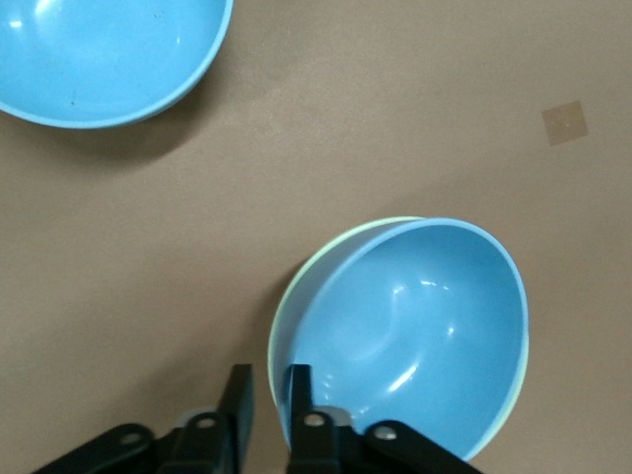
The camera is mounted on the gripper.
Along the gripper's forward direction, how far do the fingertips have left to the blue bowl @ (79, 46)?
About 7.1 cm
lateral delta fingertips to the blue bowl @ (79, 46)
Left: 10.6 cm
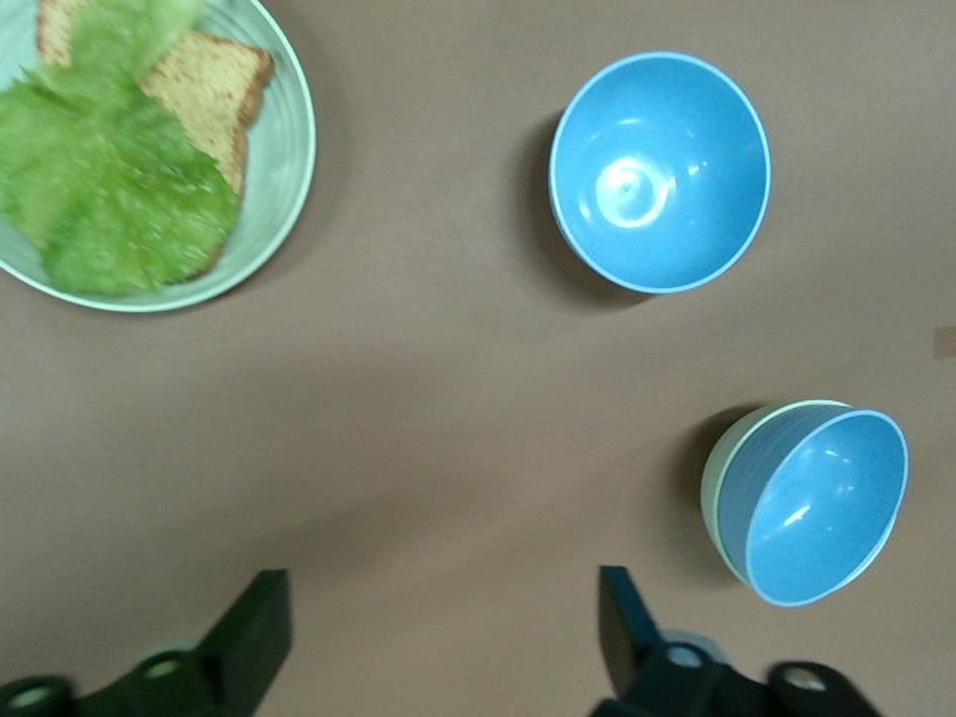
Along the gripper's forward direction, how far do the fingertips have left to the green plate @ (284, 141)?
About 18.5 cm
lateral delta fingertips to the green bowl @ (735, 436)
Right: 17.0 cm
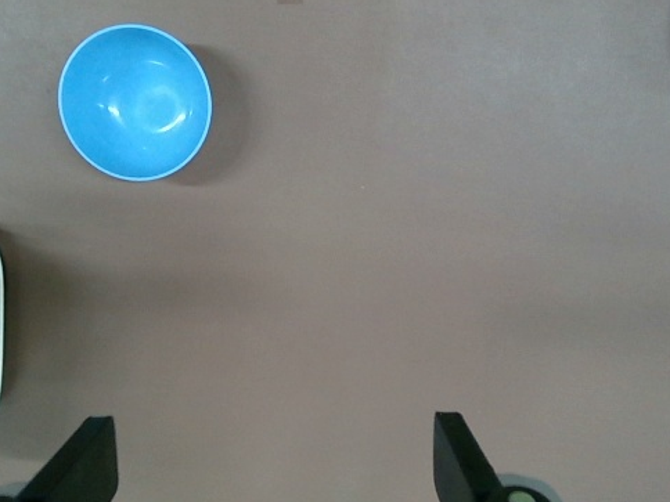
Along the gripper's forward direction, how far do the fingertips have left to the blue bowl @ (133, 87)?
About 35.2 cm
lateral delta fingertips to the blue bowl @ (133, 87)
Left: 15.7 cm
